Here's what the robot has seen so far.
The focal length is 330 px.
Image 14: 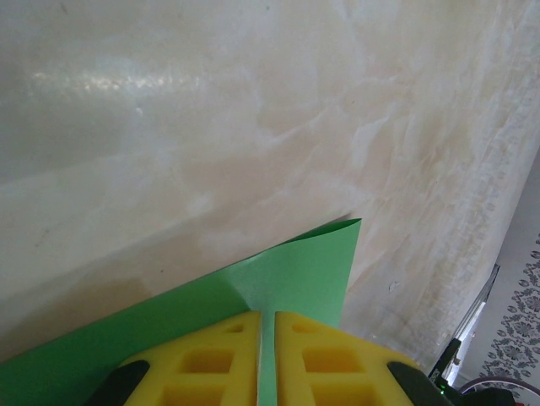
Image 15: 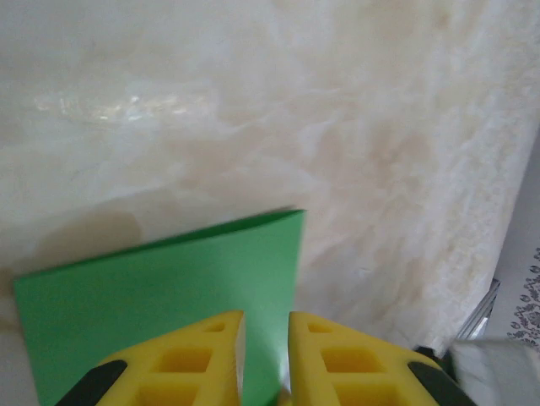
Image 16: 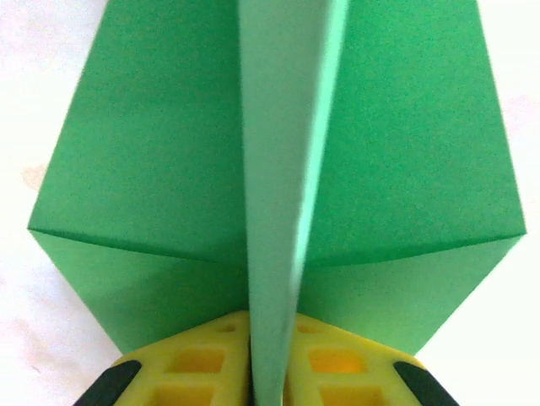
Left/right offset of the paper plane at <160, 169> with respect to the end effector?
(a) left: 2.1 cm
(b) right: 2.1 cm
(a)
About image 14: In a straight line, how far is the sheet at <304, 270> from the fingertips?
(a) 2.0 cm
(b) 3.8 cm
(a)
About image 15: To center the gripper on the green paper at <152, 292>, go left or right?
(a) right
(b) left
(b)
